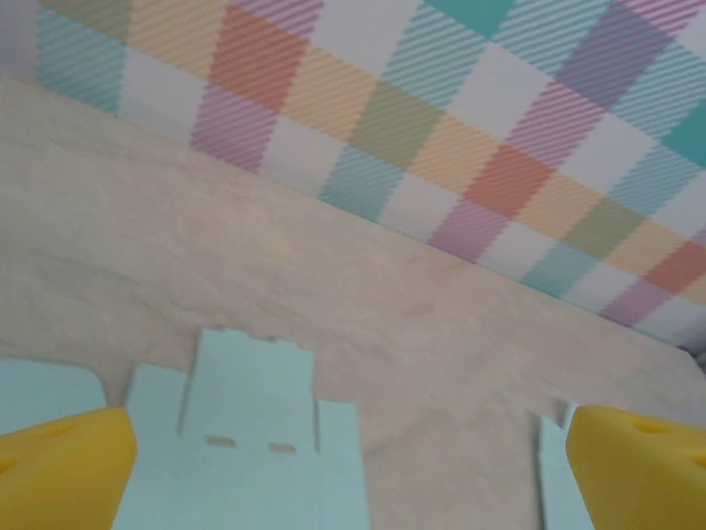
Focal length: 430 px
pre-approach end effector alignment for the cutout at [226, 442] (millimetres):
left 85; down 171
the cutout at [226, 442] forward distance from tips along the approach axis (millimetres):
150
